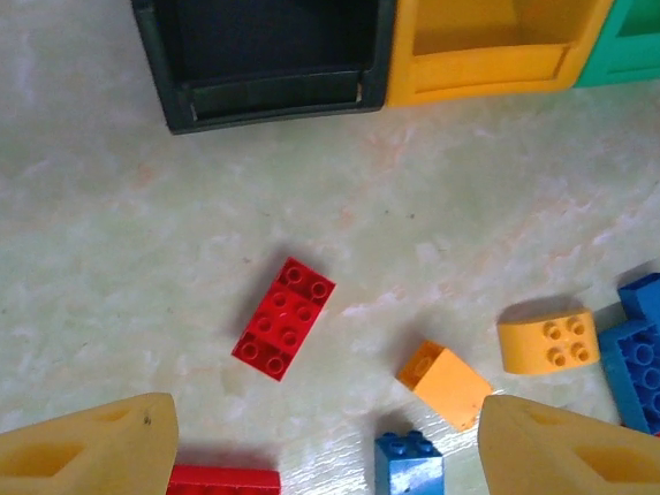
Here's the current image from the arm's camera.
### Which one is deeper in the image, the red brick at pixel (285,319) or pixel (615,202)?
pixel (615,202)

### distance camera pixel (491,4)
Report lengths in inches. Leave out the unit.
11.8

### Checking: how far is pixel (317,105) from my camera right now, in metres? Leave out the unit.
0.248

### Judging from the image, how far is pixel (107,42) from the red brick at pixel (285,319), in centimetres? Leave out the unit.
19.5

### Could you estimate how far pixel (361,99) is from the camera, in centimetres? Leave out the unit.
25.0

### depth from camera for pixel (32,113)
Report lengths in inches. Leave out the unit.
10.1

